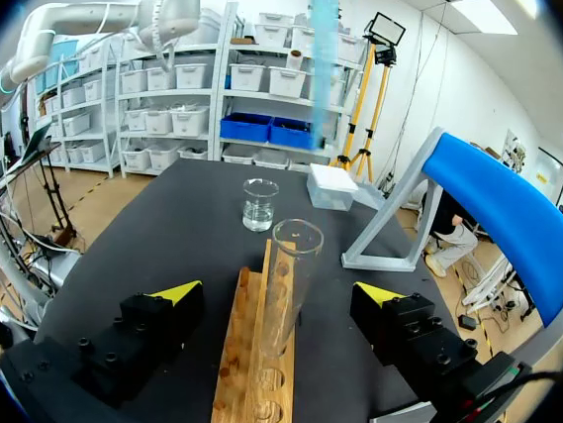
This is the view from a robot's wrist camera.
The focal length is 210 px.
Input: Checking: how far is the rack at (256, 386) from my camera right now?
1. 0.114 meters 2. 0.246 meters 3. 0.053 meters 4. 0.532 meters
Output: 1
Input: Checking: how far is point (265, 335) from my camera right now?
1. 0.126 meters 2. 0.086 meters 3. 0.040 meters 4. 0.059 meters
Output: 1
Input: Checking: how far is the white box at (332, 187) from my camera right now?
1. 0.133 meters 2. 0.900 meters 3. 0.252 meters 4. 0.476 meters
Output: 4
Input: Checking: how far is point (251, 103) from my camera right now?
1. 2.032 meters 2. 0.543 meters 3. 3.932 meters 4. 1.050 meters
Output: 1
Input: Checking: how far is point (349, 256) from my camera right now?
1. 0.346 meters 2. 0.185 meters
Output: 1
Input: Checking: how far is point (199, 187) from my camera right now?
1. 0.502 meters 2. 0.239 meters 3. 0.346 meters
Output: 1
